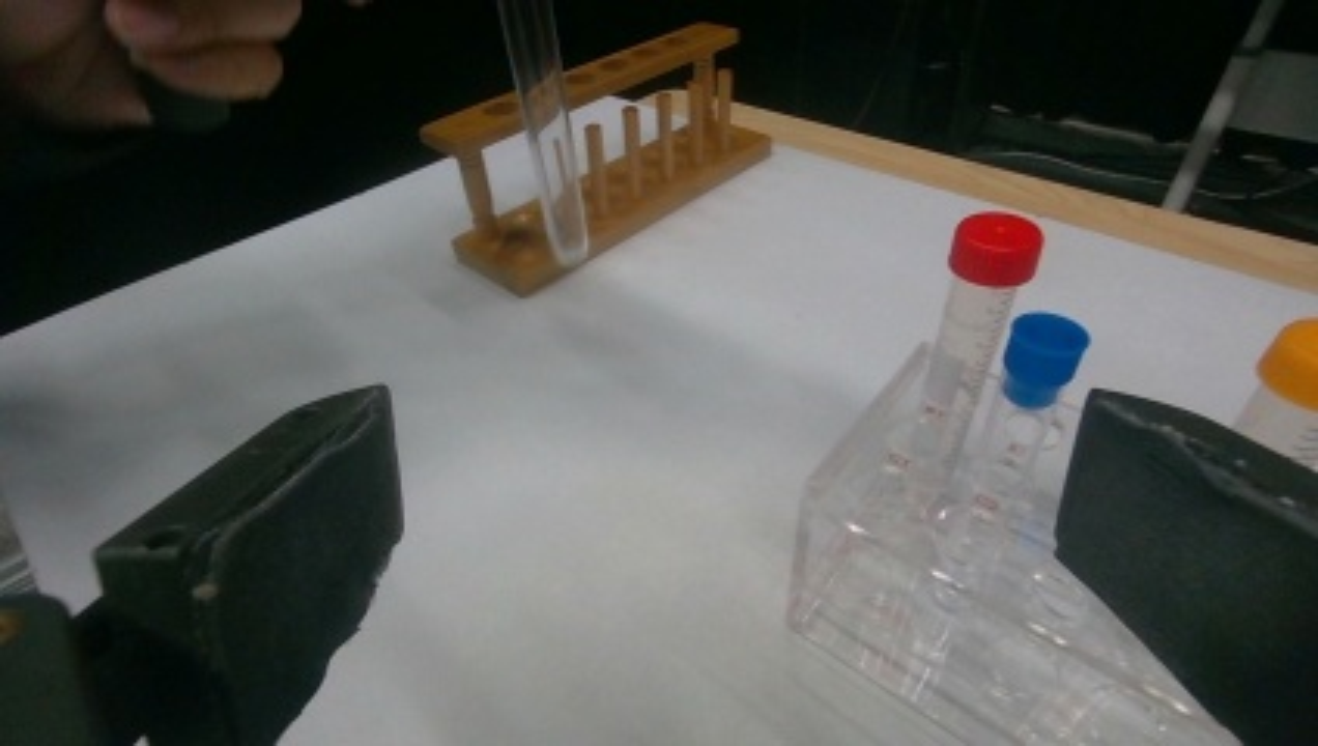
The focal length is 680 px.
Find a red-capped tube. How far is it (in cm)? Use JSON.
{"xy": [999, 253], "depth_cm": 16.5}
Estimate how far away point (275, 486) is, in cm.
6.3
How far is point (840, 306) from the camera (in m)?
0.36
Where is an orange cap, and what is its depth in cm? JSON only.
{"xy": [1291, 365], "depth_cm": 14.1}
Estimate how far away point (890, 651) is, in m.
0.21
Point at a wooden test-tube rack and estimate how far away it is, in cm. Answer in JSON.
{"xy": [632, 200], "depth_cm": 43.2}
